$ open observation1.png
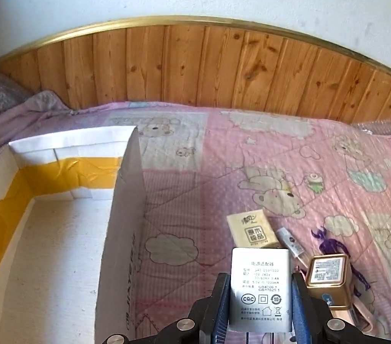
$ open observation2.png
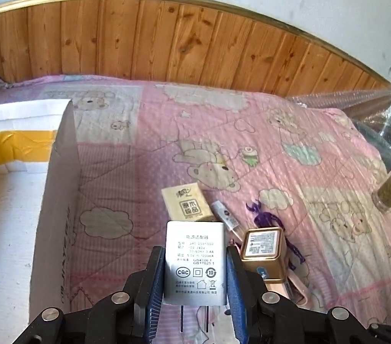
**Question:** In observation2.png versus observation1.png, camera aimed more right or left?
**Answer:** Right

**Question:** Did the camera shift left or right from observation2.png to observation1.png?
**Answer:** Left

